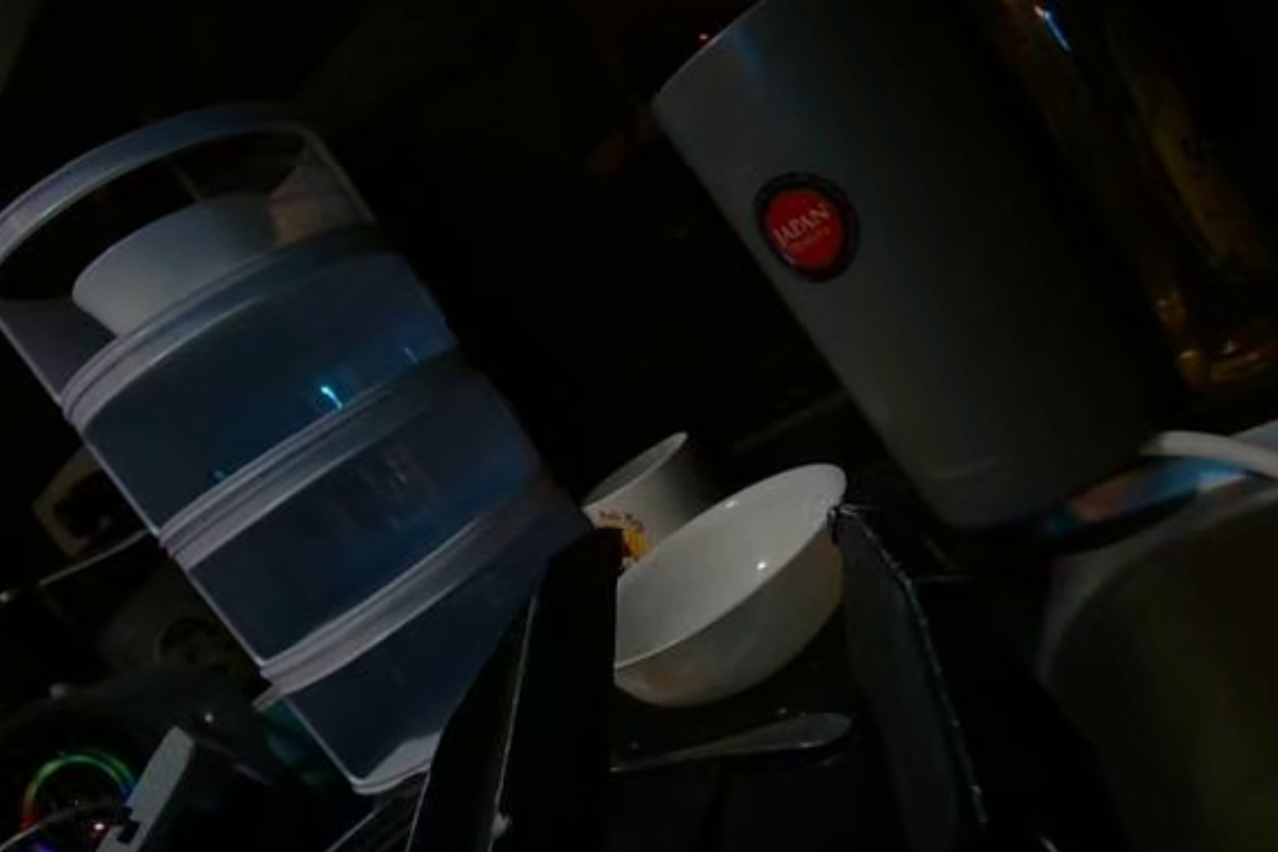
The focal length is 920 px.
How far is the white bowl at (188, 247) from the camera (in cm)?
58.3
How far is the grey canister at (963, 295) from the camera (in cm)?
38.8
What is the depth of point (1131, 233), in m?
0.395
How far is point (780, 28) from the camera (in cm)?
36.4
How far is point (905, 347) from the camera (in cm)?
39.6
